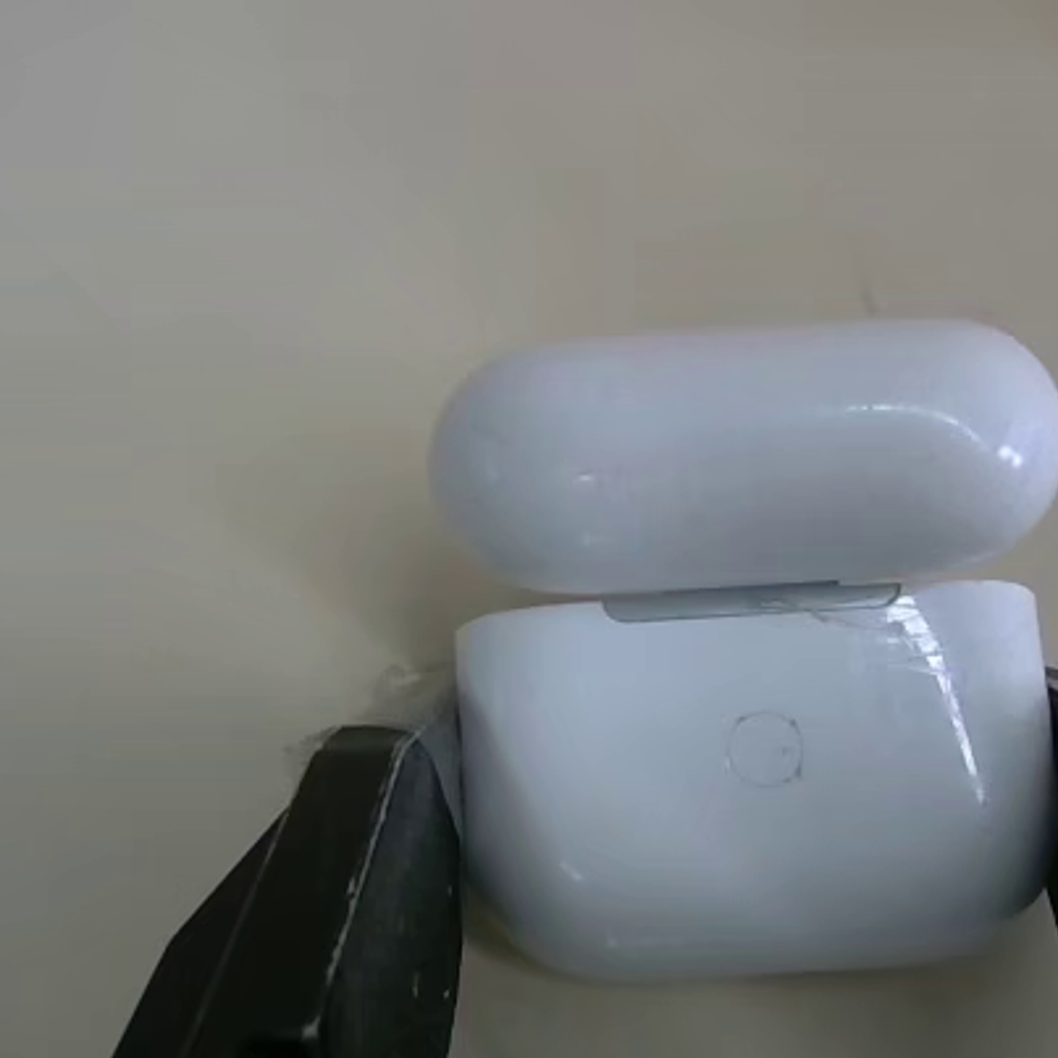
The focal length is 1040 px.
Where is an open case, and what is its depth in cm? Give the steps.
Location: (749, 760)
Opposite edges: (741, 328), (780, 973)
Apparent size = sqrt((780 - 741)^2 + (973 - 328)^2) = 646 px
Real size ≈ 5.3 cm
Distance from the camera = focal length * real size / apparent size = 1040 * 5.3 / 646 = 8.5 cm
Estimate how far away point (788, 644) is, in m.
0.09
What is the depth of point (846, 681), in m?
0.09
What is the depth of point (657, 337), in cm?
8.3
